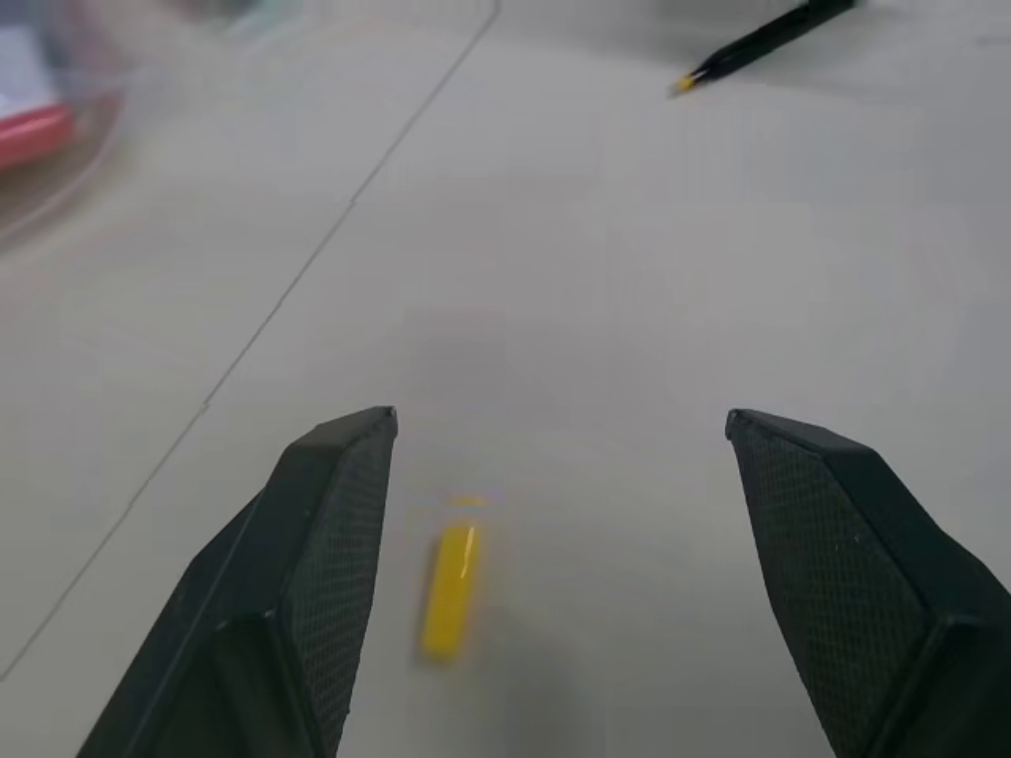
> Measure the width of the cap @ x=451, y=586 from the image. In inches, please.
0.4 inches
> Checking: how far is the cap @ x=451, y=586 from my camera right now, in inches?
6.6 inches
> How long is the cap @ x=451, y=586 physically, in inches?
1.4 inches
